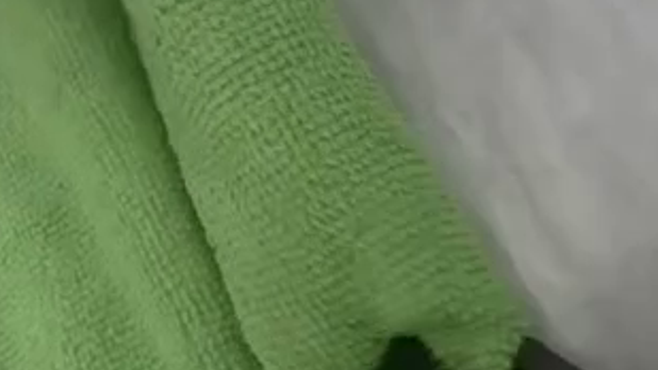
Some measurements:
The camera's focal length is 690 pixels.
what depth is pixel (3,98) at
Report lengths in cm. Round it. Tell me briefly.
15 centimeters.
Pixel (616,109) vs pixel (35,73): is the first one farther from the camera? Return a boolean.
False
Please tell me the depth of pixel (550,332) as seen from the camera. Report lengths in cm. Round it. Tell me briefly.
Around 10 centimeters.
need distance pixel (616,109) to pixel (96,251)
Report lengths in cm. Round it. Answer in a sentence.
It's about 10 centimeters.
